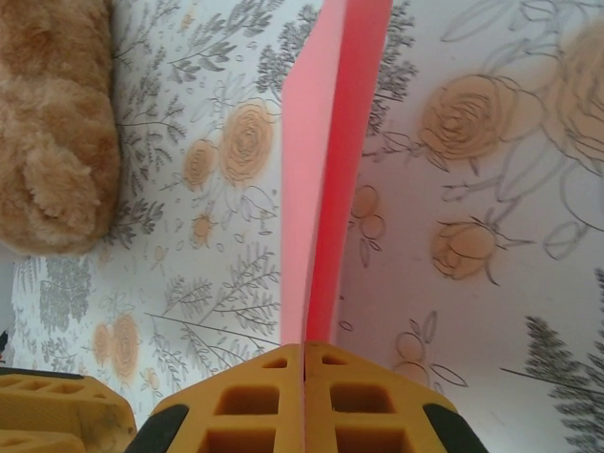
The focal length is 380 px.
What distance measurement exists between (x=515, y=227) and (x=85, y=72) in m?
0.297

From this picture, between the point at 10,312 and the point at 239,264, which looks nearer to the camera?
the point at 239,264

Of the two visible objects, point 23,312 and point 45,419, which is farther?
point 23,312

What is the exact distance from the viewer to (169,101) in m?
0.244

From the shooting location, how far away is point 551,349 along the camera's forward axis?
0.094 m

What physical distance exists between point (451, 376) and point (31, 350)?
0.478 metres

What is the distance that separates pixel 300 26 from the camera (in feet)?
0.545

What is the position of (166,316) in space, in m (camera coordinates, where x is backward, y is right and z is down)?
(-0.224, -0.081, 0.054)

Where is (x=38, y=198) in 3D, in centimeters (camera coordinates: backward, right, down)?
(-21.5, -15.2, -1.6)

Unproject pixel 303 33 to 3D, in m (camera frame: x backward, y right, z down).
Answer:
(-0.164, 0.001, -0.085)

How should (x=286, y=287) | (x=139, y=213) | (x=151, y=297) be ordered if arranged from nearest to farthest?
1. (x=286, y=287)
2. (x=151, y=297)
3. (x=139, y=213)

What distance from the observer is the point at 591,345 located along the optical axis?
0.089 meters

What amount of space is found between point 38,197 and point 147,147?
7.4cm

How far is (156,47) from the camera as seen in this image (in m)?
0.263

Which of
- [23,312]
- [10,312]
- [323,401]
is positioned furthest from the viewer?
[10,312]

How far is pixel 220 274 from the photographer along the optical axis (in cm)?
19.0

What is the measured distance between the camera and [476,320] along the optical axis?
0.107 m

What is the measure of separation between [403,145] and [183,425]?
0.343 ft

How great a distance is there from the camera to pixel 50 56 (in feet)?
0.837

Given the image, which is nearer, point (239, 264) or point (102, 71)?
point (239, 264)

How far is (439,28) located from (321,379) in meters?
0.114

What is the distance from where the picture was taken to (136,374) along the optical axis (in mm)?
244

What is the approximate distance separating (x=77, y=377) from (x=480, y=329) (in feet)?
0.481
